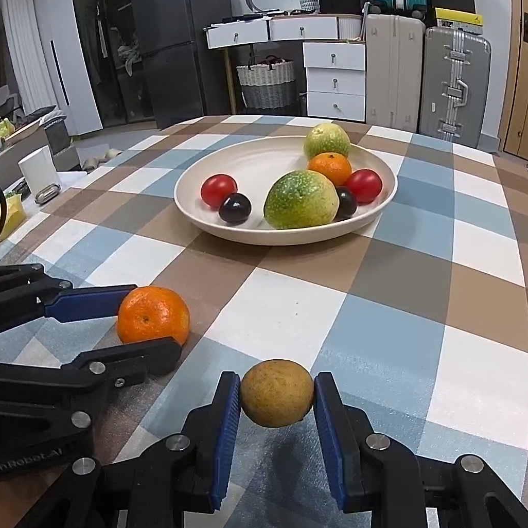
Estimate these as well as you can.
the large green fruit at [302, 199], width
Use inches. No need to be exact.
2
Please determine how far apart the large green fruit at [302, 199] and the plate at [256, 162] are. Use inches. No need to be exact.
6
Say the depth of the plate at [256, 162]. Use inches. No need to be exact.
13
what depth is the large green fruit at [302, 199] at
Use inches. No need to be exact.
8
